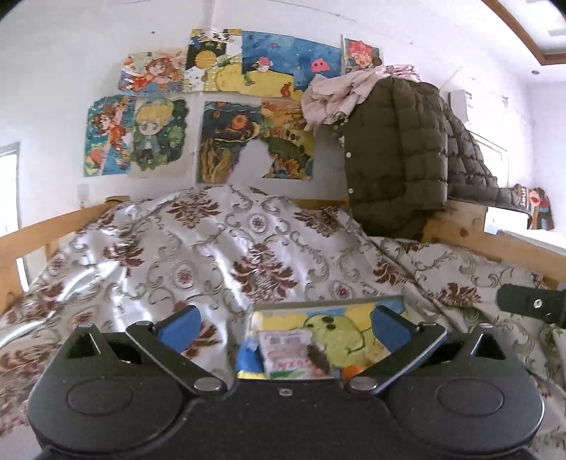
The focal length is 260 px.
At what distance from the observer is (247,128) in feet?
3.607

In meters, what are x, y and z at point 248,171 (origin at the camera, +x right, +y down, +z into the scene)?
(-0.172, -0.327, 1.147)

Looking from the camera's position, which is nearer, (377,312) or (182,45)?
(377,312)

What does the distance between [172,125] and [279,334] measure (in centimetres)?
99.4

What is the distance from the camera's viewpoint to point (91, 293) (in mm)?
399

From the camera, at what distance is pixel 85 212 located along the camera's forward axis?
674 millimetres

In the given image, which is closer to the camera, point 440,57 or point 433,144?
point 433,144

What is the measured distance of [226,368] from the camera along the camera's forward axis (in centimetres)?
36.6

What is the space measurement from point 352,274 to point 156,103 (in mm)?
1070

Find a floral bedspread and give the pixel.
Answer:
(219, 248)

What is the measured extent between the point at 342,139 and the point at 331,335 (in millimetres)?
812

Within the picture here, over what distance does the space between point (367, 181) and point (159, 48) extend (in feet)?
3.694

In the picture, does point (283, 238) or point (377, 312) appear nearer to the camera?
point (377, 312)

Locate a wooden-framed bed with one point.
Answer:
[42, 226]

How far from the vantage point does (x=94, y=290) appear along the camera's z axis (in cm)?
40.9

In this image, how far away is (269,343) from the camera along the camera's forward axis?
455 mm

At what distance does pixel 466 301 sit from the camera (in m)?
0.466

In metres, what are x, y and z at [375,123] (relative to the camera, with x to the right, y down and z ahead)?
(0.323, -0.437, 0.854)

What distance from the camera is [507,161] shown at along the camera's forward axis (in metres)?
1.646
